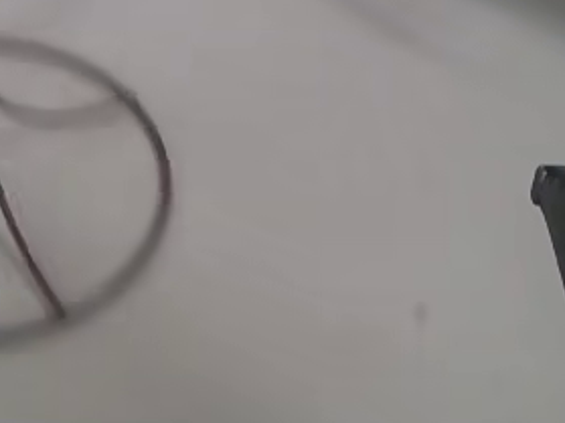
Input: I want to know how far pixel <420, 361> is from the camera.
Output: 31.1 cm
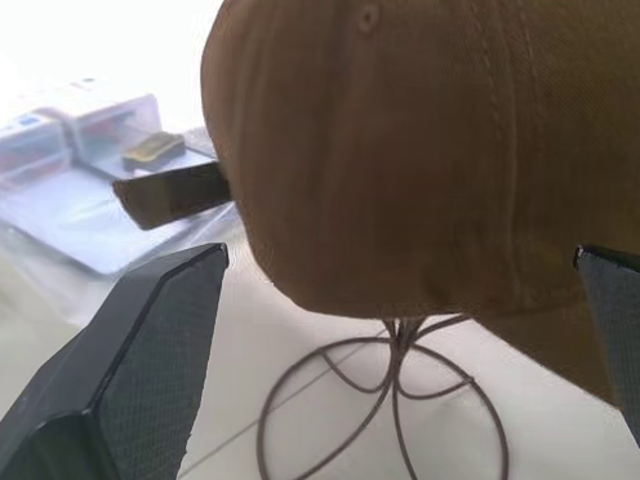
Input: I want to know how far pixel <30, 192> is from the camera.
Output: 48.3 cm
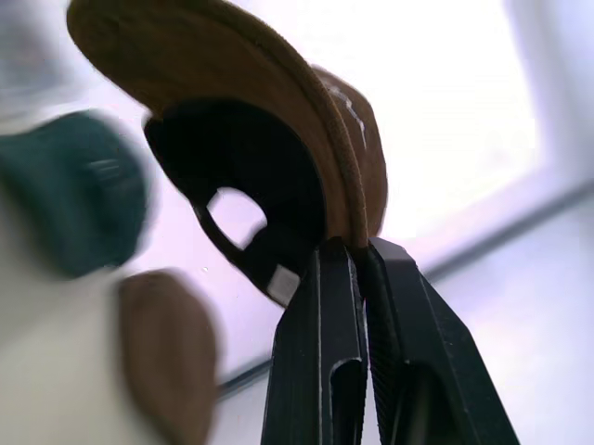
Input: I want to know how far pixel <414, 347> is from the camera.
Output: 6.2 cm
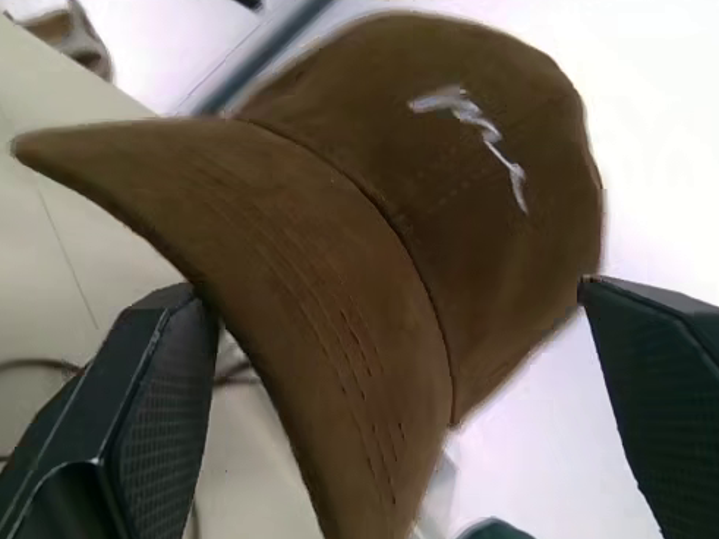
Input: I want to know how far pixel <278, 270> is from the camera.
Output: 9.8 cm
